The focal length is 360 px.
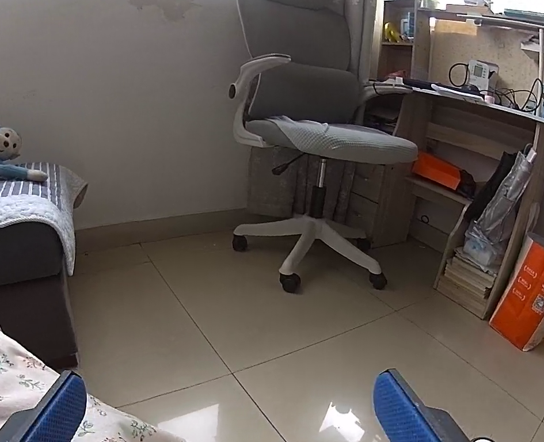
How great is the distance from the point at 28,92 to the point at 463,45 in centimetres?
175.0

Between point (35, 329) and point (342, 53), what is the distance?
137.4 centimetres

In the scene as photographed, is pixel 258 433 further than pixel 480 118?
No

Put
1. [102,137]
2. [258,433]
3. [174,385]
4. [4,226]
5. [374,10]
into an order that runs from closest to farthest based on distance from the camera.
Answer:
[4,226] → [258,433] → [174,385] → [102,137] → [374,10]

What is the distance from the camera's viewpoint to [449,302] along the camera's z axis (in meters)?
1.14

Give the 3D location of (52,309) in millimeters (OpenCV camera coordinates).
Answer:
(-417, 158, 571)

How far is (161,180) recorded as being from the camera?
1270 millimetres

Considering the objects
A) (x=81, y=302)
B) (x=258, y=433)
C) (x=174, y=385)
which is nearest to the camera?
(x=258, y=433)

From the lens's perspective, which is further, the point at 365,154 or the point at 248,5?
the point at 248,5

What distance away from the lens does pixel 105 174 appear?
114.0 centimetres

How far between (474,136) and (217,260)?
1152mm

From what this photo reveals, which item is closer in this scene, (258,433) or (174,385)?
(258,433)

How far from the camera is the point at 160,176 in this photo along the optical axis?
126.5cm

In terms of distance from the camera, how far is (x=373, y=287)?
1.17 meters

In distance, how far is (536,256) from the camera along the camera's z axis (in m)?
0.88

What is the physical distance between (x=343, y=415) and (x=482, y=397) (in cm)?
39.9

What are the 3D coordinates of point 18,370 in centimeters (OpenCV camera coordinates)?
(-32.0, 18.0, 33.6)

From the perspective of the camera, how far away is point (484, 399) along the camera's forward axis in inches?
27.28

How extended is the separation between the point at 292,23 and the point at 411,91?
497 millimetres

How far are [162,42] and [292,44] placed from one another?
0.46m

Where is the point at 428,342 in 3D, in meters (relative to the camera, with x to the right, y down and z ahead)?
(0.456, 0.327, 0.903)

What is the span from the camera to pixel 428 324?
3.252 ft

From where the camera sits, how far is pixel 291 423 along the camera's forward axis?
0.61m
